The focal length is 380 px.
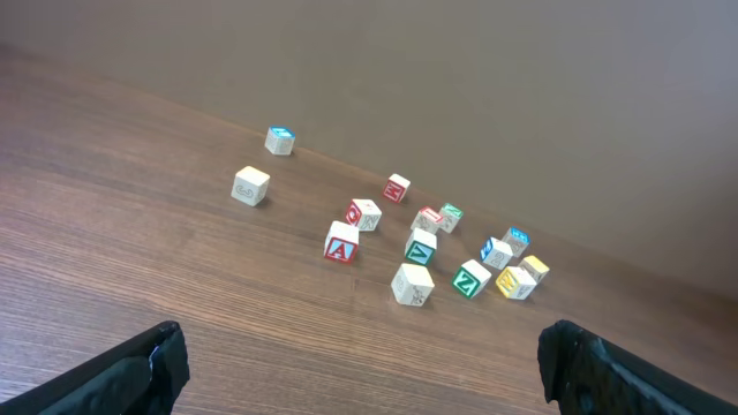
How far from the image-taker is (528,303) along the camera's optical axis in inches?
18.57

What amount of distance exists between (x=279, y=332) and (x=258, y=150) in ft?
1.03

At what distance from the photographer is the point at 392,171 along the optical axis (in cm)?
62.9

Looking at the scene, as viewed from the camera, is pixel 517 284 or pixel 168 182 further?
pixel 517 284

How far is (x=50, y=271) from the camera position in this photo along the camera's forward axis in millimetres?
260

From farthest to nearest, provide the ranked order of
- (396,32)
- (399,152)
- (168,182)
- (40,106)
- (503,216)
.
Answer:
(503,216) → (399,152) → (396,32) → (40,106) → (168,182)

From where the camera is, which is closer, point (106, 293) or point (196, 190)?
point (106, 293)

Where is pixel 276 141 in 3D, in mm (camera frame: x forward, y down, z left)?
(537, -97, 135)

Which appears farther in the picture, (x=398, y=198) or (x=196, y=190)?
(x=398, y=198)

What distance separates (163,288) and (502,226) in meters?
0.53

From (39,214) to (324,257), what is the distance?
24.1cm

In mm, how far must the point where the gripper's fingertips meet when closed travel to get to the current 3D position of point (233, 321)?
222

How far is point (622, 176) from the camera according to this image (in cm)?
64.1

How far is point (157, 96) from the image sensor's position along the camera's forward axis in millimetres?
554

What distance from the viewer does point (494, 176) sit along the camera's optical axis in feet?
2.10

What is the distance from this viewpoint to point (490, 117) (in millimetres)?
585

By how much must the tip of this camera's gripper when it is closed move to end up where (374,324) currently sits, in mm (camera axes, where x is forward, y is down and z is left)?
(243, 71, -5)

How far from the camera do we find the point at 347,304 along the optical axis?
1.138ft

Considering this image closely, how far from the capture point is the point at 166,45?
52.3 centimetres

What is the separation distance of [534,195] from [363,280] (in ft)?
1.36

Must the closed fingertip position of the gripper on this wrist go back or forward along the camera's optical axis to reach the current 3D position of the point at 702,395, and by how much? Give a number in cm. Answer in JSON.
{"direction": "back", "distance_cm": 3.6}

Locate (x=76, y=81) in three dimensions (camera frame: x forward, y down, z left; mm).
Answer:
(499, -172, 396)

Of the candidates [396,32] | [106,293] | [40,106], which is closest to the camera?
[106,293]

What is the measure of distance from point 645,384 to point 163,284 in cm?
30.7

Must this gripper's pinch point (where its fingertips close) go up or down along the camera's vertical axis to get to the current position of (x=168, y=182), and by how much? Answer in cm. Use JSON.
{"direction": "up", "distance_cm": 6.1}

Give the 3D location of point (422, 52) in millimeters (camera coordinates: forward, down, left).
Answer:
(535, -224, -75)

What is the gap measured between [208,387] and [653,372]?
24.4 centimetres
